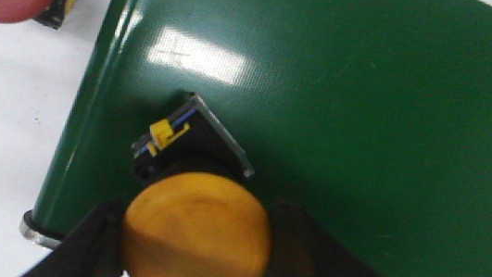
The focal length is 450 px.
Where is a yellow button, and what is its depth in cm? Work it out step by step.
Pixel: (196, 241)
Endpoints: (122, 241), (270, 241)
Span in pixels = 270 - 122 = 148 px
Real span ~ 3.8 cm
Distance = focal length * real span / span in pixels = 450 * 3.8 / 148 = 11.6 cm
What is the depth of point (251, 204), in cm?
11.9
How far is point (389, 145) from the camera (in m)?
0.193
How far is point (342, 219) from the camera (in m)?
0.196
